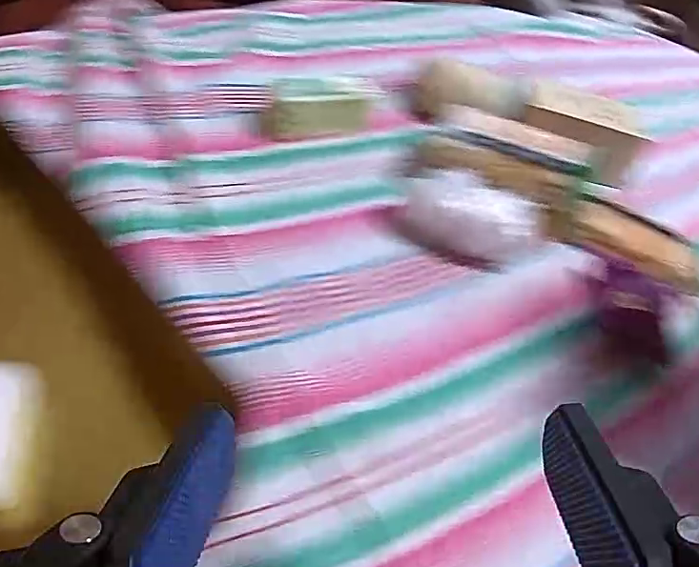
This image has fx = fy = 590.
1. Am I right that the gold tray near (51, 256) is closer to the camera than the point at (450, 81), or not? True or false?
true
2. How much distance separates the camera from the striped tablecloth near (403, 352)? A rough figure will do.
It's roughly 27 centimeters from the lens.
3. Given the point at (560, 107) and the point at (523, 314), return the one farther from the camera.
The point at (560, 107) is the more distant one.
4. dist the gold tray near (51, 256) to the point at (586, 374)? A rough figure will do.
approx 28 centimeters
